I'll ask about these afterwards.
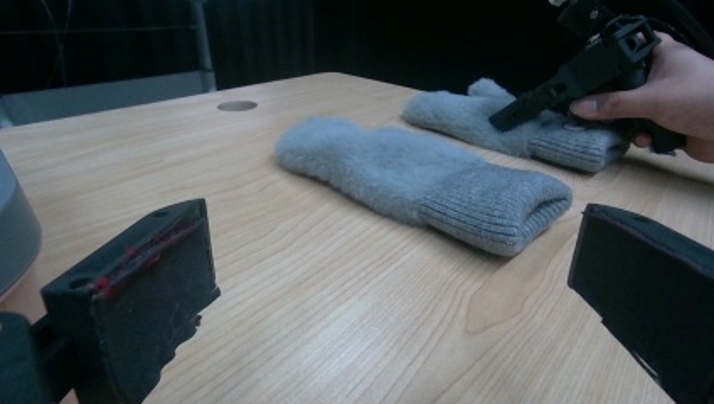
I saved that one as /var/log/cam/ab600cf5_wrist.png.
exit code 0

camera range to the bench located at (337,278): 19.4 centimetres.
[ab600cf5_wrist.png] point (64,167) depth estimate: 30.0 centimetres.
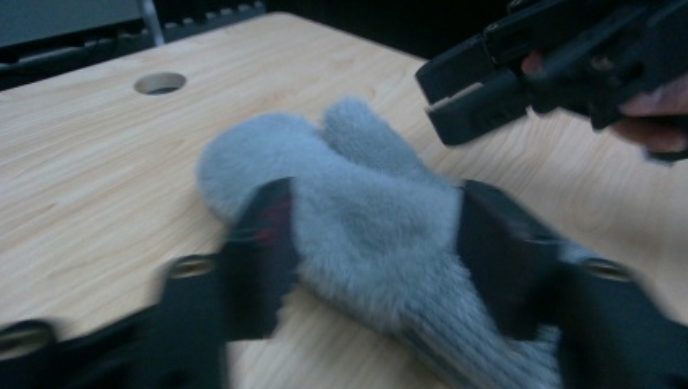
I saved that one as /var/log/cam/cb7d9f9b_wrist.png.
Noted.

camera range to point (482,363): 13.6 centimetres.
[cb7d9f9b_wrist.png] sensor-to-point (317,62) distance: 41.6 centimetres.
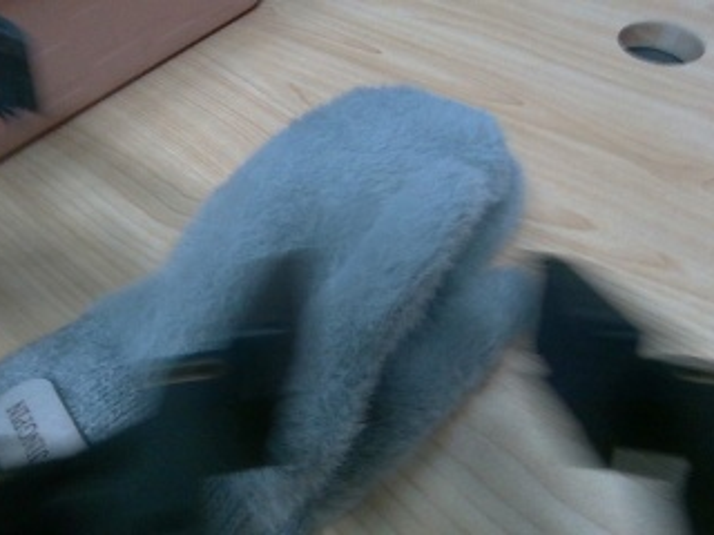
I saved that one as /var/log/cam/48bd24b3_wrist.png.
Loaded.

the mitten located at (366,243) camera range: 12.2 centimetres.
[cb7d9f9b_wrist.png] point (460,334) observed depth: 14.0 centimetres.
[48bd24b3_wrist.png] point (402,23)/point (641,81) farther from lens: Point (402,23).
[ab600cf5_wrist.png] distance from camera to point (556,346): 16.0 centimetres.
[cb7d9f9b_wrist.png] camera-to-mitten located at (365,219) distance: 16.9 centimetres.
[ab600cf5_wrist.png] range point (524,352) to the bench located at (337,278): 9.4 centimetres.
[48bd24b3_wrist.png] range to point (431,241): 11.6 centimetres.
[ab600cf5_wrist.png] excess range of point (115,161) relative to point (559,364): 16.3 centimetres.
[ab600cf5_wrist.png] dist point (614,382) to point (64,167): 39.1 centimetres.
